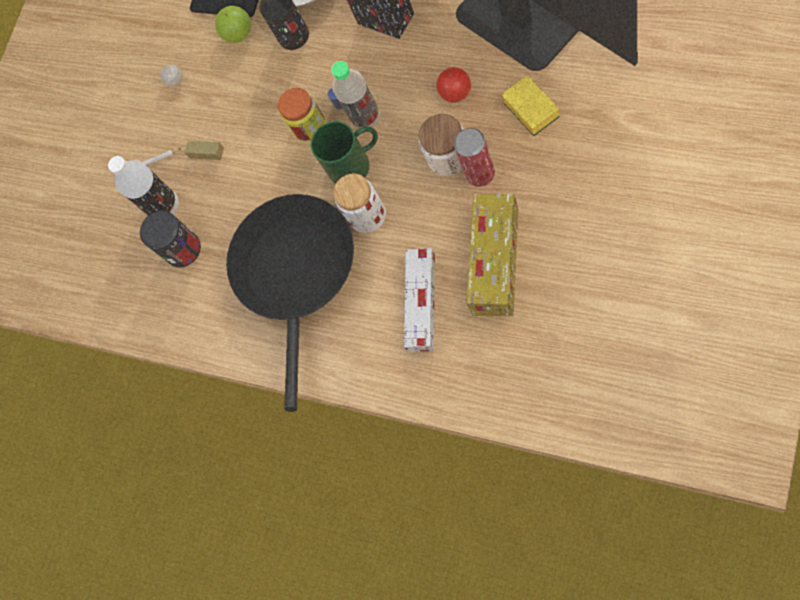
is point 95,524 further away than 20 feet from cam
no
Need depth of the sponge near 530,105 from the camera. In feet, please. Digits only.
5.9
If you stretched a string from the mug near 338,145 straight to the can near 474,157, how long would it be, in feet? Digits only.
1.0
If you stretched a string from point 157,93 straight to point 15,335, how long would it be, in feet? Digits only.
3.7
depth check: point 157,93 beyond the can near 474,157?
yes
